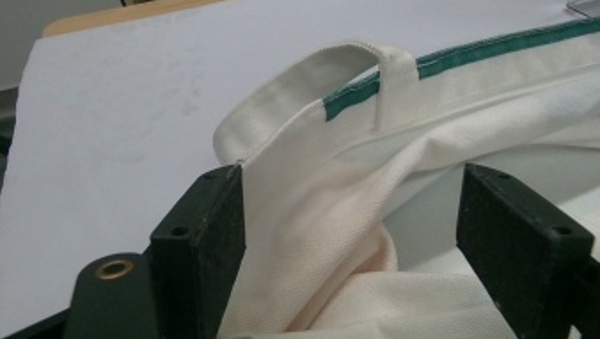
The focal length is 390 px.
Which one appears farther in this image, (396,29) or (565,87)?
(396,29)

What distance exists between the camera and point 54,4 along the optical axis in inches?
46.85

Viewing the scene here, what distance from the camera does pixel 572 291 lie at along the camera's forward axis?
66mm

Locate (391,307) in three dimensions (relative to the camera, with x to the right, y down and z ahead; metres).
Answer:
(0.032, 0.049, 0.133)

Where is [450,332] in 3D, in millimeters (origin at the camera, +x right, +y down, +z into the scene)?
(46, 50, 117)

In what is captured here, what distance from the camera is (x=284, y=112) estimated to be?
18.0cm

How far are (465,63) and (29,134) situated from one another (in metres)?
0.290

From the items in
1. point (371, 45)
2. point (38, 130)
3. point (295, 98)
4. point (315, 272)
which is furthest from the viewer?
point (38, 130)

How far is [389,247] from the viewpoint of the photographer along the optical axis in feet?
0.491

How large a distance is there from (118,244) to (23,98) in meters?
0.185

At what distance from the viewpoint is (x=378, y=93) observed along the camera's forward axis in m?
0.157

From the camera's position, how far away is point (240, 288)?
0.123m

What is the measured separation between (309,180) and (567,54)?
0.509ft

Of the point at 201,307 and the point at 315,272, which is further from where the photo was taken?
the point at 315,272

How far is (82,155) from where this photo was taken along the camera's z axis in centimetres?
26.0

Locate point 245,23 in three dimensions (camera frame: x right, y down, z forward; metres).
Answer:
(-0.052, -0.142, 0.378)

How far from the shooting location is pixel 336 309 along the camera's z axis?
0.449 feet

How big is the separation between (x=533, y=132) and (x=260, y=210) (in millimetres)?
136

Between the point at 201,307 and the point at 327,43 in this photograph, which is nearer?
the point at 201,307

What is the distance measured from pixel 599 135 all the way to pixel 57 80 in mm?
393

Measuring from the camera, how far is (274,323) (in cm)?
12.2

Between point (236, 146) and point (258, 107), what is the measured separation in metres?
0.021

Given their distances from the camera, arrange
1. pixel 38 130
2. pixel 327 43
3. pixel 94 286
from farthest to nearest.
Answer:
1. pixel 327 43
2. pixel 38 130
3. pixel 94 286
